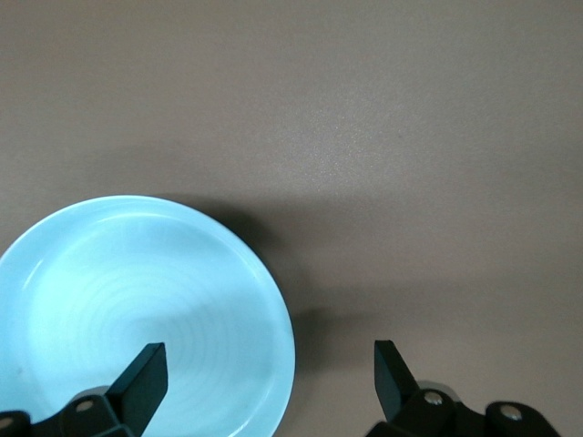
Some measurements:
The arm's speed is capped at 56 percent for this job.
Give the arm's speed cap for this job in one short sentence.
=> The arm's speed is capped at 56 percent.
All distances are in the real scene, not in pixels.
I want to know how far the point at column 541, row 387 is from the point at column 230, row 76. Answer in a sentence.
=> From the point at column 541, row 387 to the point at column 230, row 76 it is 27.8 cm.
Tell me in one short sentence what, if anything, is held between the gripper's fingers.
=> The gripper isn't holding anything between its fingers.
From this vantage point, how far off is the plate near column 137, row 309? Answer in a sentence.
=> The plate near column 137, row 309 appears at a camera distance of 22.0 cm.
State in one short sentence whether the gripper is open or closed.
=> The gripper is open.
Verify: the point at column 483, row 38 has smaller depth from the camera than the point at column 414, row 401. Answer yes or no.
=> no
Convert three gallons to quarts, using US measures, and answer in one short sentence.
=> Three US gallons is 12 quarts.
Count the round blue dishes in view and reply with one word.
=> One
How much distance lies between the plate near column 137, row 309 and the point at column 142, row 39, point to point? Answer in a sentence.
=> The 3D distance between the plate near column 137, row 309 and the point at column 142, row 39 comes to 16.4 cm.
